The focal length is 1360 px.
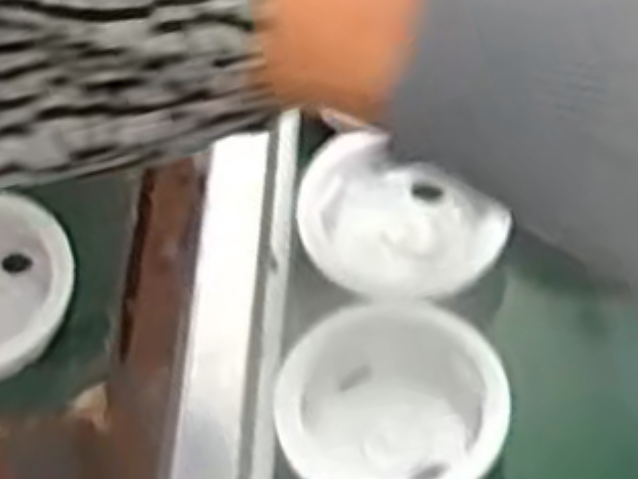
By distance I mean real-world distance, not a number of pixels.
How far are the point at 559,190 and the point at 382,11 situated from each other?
0.06 meters

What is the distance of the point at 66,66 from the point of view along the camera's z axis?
1.026 feet

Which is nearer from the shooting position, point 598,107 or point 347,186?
point 598,107

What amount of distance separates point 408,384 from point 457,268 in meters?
0.04

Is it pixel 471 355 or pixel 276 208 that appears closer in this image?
pixel 471 355

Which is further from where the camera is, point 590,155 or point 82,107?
point 82,107

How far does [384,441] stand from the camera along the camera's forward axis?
1.446ft

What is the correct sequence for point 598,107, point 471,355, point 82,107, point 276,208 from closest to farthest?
point 598,107, point 82,107, point 471,355, point 276,208

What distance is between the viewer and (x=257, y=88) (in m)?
0.31

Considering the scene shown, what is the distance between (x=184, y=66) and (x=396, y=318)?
0.18 metres

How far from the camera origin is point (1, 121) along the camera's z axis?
1.059 feet

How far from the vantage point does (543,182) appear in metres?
0.30

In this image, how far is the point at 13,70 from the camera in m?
0.31

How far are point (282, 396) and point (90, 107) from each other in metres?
0.16

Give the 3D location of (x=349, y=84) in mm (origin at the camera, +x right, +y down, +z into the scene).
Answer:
(7, -34, 300)

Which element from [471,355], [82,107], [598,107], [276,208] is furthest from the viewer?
[276,208]

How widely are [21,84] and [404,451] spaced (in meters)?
0.18

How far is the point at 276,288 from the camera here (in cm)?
49.1

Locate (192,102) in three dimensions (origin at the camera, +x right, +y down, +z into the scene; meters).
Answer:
(-0.029, -0.031, 0.310)

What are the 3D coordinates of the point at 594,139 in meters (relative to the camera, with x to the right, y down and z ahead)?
(0.059, -0.021, 0.288)

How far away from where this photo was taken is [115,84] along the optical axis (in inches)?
12.33

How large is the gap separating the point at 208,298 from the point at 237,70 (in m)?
0.19

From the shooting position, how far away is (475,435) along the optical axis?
0.42 metres
